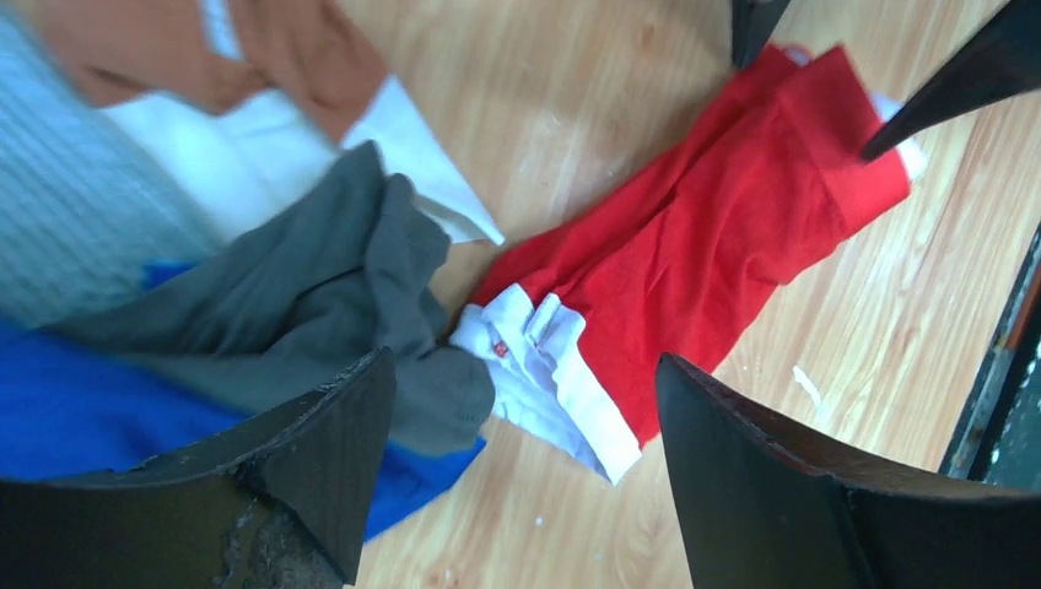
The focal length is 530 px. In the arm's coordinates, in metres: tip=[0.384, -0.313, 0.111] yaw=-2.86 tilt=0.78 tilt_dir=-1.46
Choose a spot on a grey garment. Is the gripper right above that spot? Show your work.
Grey garment: pixel (312, 295)
Where the gripper would land: (499, 323)
Offset right in the image ~ -0.066 m
Offset up in the image ~ 0.015 m
Image right, in the arm's axes = (cos(yaw), sin(yaw)) = (cos(-2.86), sin(-2.86)) = (-0.961, -0.278)
Image up, in the arm's axes = (-sin(yaw), cos(yaw)) = (0.278, -0.961)
Move = offset right * image right + offset up * image up = -0.066 * (-0.961, -0.278) + 0.015 * (0.278, -0.961) = (0.068, 0.004) m
Target = tip + move = (0.384, -0.313) + (0.068, 0.004) = (0.452, -0.309) m
Length of the move = sqrt(0.068**2 + 0.004**2) = 0.068 m
Lined up (within 0.02 m)? 0.068 >= 0.02, so no
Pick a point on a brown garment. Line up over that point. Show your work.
Brown garment: pixel (128, 46)
Where the gripper would land: (499, 323)
Offset right in the image ~ -0.126 m
Offset up in the image ~ 0.097 m
Image right, in the arm's axes = (cos(yaw), sin(yaw)) = (cos(-2.86), sin(-2.86)) = (-0.961, -0.278)
Image up, in the arm's axes = (-sin(yaw), cos(yaw)) = (0.278, -0.961)
Move = offset right * image right + offset up * image up = -0.126 * (-0.961, -0.278) + 0.097 * (0.278, -0.961) = (0.148, -0.058) m
Target = tip + move = (0.384, -0.313) + (0.148, -0.058) = (0.532, -0.371) m
Length of the move = sqrt(0.148**2 + (-0.058)**2) = 0.159 m
Lined up already (within 0.02 m)? 0.159 >= 0.02, so no
